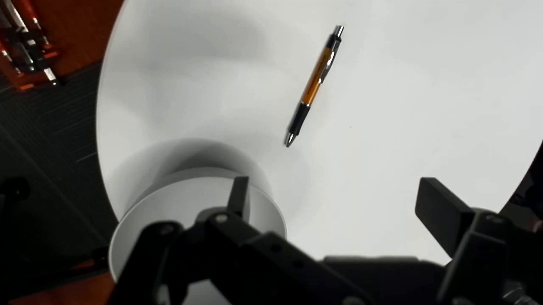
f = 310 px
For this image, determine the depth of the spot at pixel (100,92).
28.5 cm
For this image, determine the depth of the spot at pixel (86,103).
93.5 cm
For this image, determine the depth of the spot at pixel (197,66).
30.0 cm
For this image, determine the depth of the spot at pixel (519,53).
38.8 cm
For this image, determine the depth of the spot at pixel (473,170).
45.7 cm
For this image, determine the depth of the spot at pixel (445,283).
7.5 cm
